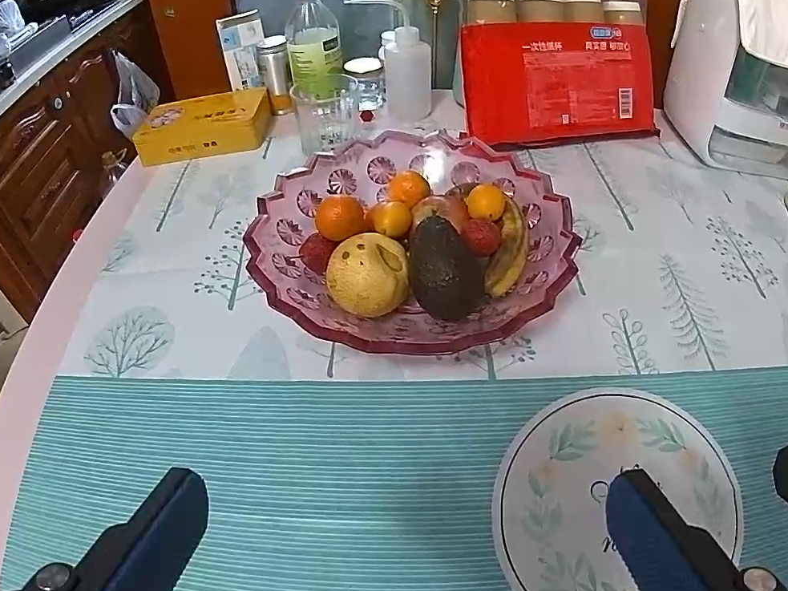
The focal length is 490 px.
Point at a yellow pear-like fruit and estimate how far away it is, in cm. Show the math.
Position in the image: (366, 276)
Edges: (362, 232), (370, 319)
Size in pixels = √((370 - 362)² + (319 - 232)²) = 87 px
Actual size ≈ 6.9 cm
Distance = focal length × actual size / size in pixels = 490 × 6.9 / 87 = 38.9 cm
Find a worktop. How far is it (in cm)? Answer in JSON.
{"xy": [685, 290], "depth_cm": 43.4}
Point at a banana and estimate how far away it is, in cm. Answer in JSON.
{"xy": [509, 254], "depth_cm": 39.1}
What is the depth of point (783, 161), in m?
0.545
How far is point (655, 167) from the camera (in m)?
0.564
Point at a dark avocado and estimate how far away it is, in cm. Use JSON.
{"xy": [445, 270], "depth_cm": 36.6}
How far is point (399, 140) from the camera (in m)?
0.480
